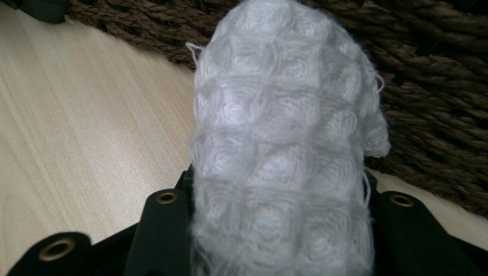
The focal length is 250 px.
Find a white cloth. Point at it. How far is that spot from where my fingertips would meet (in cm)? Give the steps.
Where the fingertips would meet: at (263, 152), depth ≈ 11.2 cm
White cloth: at (281, 143), depth ≈ 6.3 cm
Forward = object depth − fingertip depth = 6.3 − 11.2 = -4.9 cm
Right of the fingertips ≈ 0.1 cm
Down from the fingertips ≈ -0.5 cm
Straight-line distance = √(forward² + right² + down²) = √((-4.9)² + 0.1² + (-0.5)²) = 4.9 cm
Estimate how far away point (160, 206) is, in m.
0.070
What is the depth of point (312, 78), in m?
0.067
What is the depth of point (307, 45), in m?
0.068
